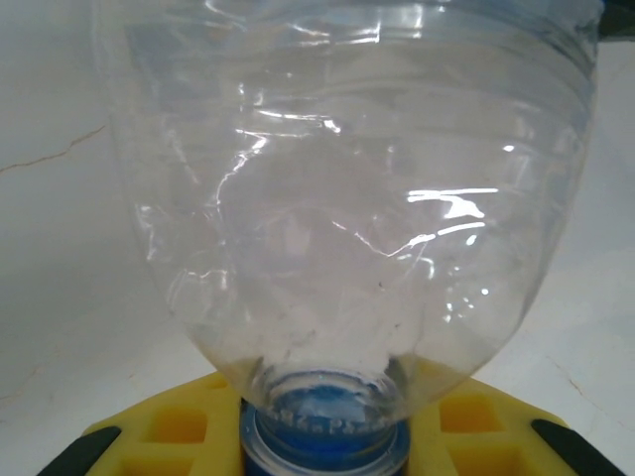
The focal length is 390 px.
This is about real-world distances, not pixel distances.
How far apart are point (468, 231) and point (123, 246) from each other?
0.226 meters

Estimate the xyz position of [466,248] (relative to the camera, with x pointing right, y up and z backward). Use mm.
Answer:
(105, -8, -275)

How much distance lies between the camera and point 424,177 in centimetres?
28.1

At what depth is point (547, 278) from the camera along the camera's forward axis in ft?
1.004

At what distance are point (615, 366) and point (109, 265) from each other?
0.363 metres

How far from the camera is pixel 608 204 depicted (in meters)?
0.362

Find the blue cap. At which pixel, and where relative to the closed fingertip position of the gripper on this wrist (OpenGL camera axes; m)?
[325,436], offset (0.000, 0.007, 0.039)

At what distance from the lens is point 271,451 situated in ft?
0.197

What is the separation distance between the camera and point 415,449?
6.0 cm

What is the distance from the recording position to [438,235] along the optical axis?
26.9 cm

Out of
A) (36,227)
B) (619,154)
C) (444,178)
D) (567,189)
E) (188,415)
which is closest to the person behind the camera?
(188,415)

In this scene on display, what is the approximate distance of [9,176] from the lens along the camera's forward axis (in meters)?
0.207

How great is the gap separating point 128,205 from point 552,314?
306mm

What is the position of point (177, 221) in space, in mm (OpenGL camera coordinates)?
(-79, 9, -218)

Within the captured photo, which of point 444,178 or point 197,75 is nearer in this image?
point 197,75

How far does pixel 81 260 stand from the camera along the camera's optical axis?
205mm

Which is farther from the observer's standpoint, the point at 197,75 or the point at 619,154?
the point at 619,154

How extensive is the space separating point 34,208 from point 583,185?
1.407ft
